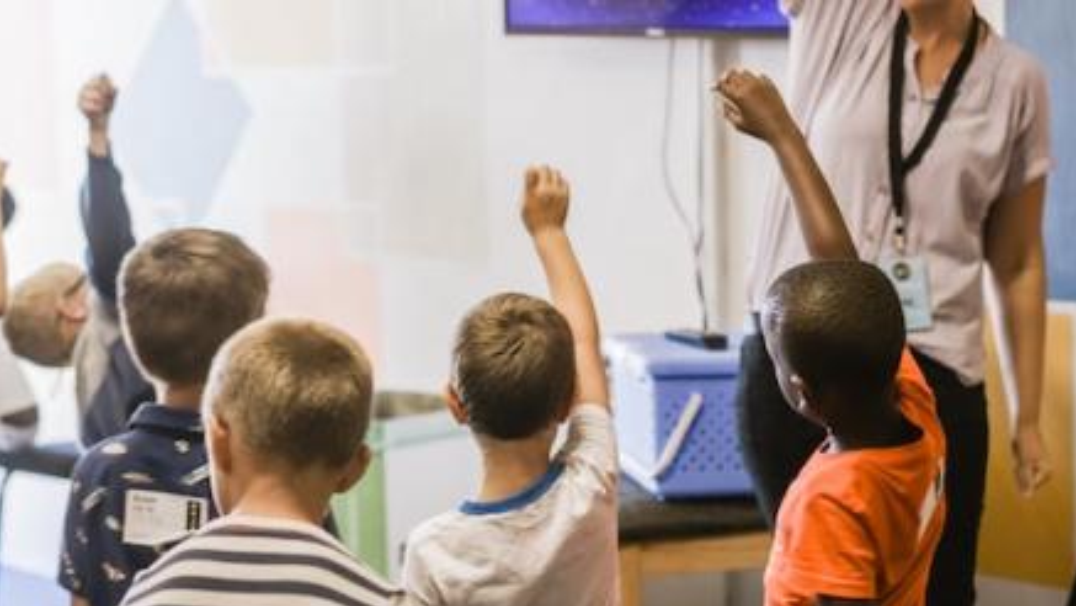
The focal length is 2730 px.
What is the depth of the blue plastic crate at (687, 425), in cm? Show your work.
Edges: (661, 332), (661, 498)
True span ≈ 27.0 cm
Apparent span = 498 - 332 = 166 px
Distance = focal length · true span / apparent span = 2730 · 27.0 / 166 = 444.0 cm
